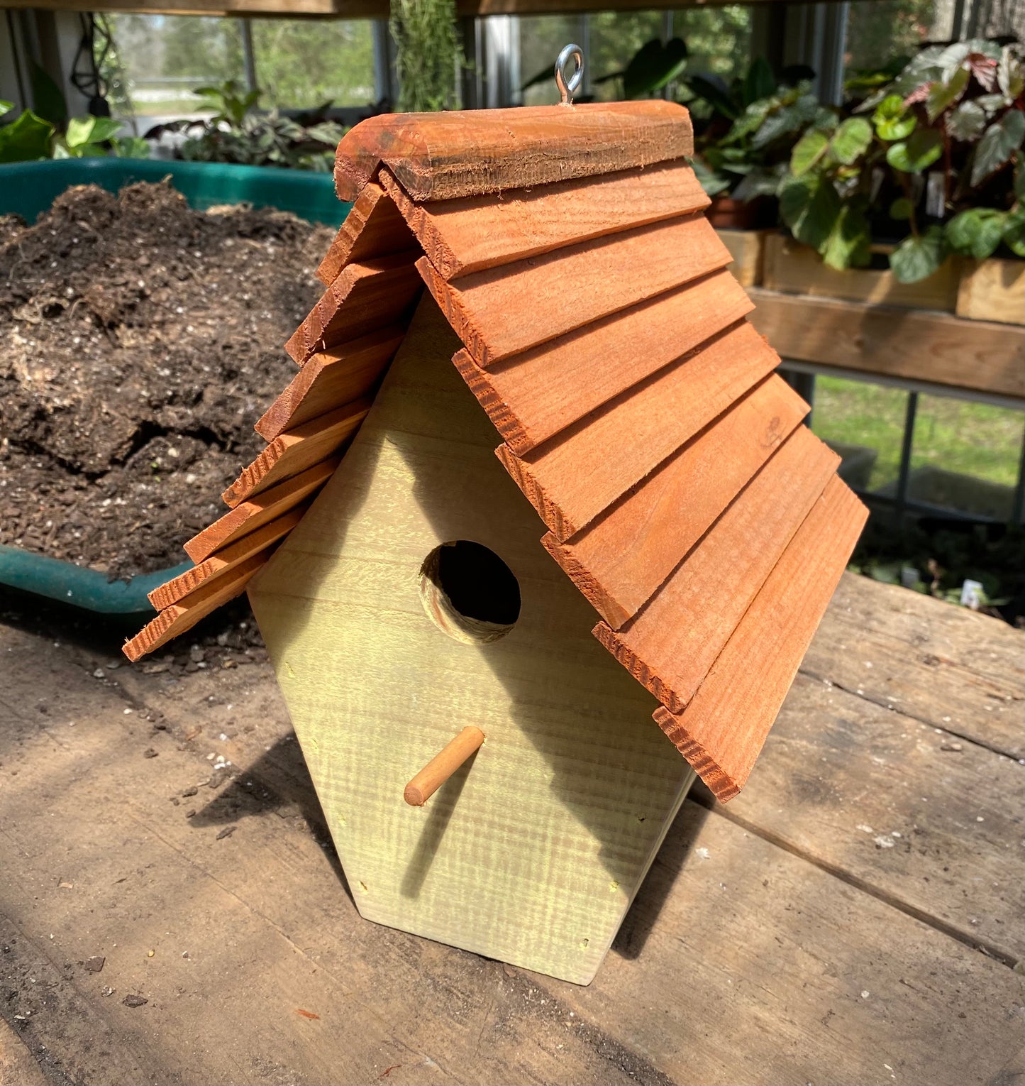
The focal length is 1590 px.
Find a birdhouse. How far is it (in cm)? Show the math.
Pixel: (530, 538)
Edge pixels: (504, 955), (550, 108)
Size in pixels = sqrt((550 - 504)^2 + (955 - 108)^2) = 848 px
Physical size: about 25.9 cm
Depth = focal length * physical size / size in pixels = 1590 * 25.9 / 848 = 48.6 cm
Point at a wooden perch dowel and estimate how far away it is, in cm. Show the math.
Pixel: (442, 766)
Edge pixels: (407, 803), (479, 729)
Size in pixels = sqrt((479 - 407)^2 + (803 - 729)^2) = 103 px
Physical size: about 3.1 cm
Depth = focal length * physical size / size in pixels = 1590 * 3.1 / 103 = 47.9 cm
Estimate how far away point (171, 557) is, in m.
0.69
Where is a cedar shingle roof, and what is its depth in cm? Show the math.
Pixel: (576, 401)
Edge pixels: (342, 140), (798, 661)
Size in pixels = sqrt((798 - 342)^2 + (661 - 140)^2) = 692 px
Physical size: about 20.0 cm
Depth = focal length * physical size / size in pixels = 1590 * 20.0 / 692 = 46.0 cm
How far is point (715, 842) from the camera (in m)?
0.58
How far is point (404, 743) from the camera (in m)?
0.51
